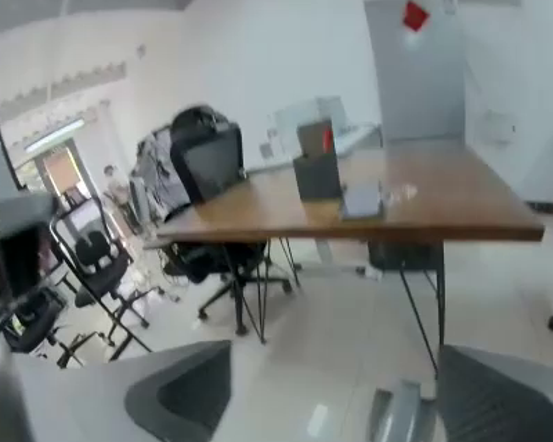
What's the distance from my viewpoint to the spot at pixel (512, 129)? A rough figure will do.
852 mm.
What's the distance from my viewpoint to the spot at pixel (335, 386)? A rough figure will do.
692 mm.
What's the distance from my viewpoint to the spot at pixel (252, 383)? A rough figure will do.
843 mm.
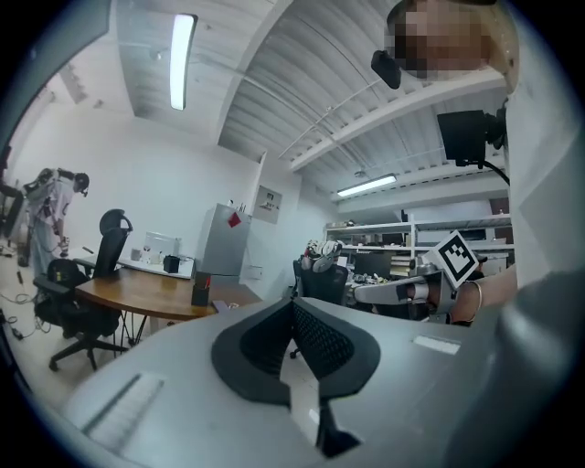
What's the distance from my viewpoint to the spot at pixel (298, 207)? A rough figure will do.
3083 mm.
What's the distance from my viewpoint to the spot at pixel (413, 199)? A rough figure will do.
2430 mm.
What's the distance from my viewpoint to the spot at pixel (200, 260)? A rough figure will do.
1466 mm.
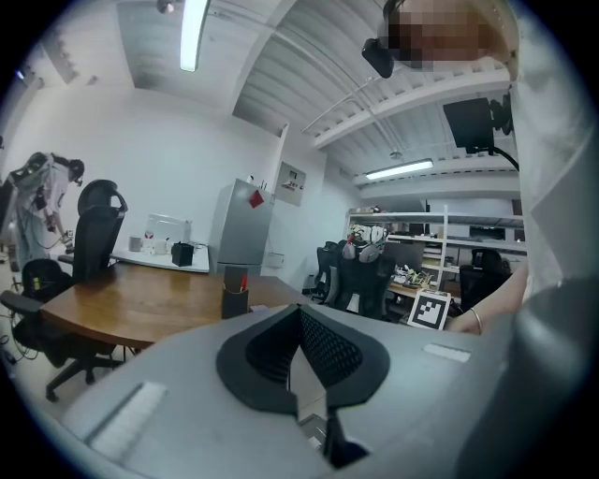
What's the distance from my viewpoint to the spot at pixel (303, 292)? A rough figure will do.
2501 mm.
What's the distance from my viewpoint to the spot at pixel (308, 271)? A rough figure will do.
2537 mm.
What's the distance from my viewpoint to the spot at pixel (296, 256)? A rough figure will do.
2321 mm.
